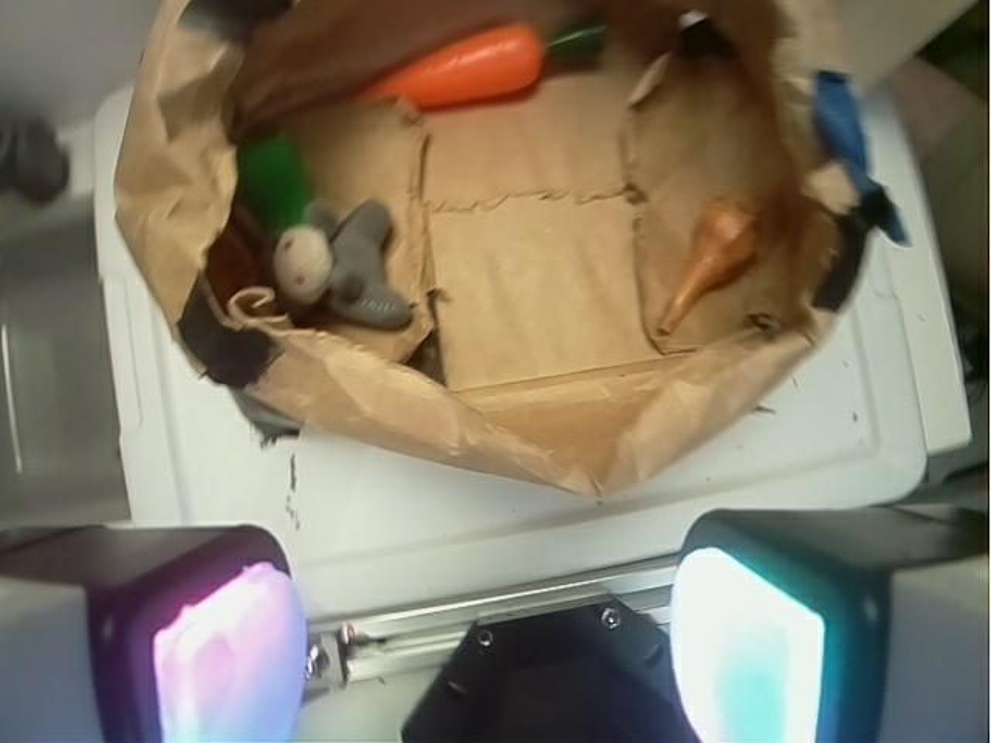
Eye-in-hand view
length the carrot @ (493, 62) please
9.1 cm
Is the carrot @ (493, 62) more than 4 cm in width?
no
